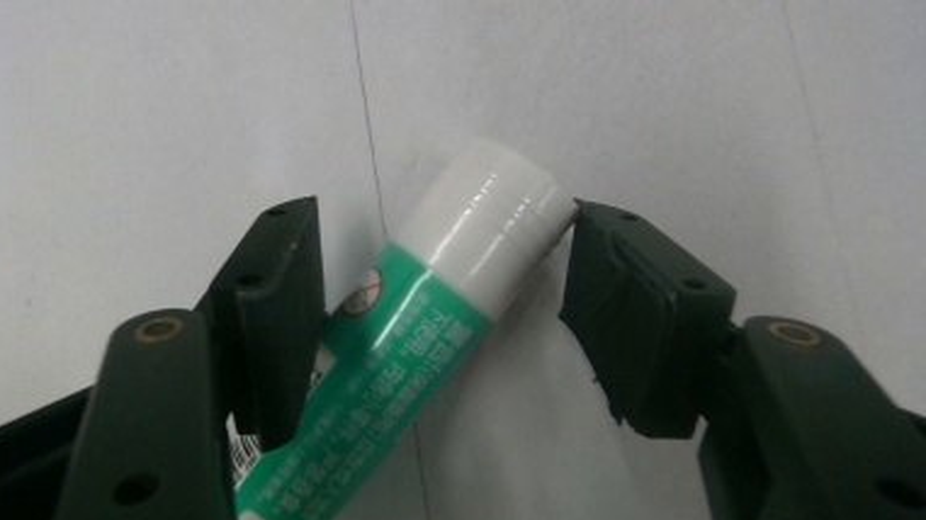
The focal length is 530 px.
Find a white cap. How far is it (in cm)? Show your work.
Location: (484, 227)
Opposite edges: (445, 278), (531, 166)
Apparent size = √((531 - 445)² + (278 - 166)²) = 141 px
Physical size ≈ 2.4 cm
Depth = focal length · physical size / apparent size = 530 · 2.4 / 141 = 9.0 cm
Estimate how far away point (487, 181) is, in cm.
9.1
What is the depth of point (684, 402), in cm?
7.3
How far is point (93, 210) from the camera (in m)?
0.123
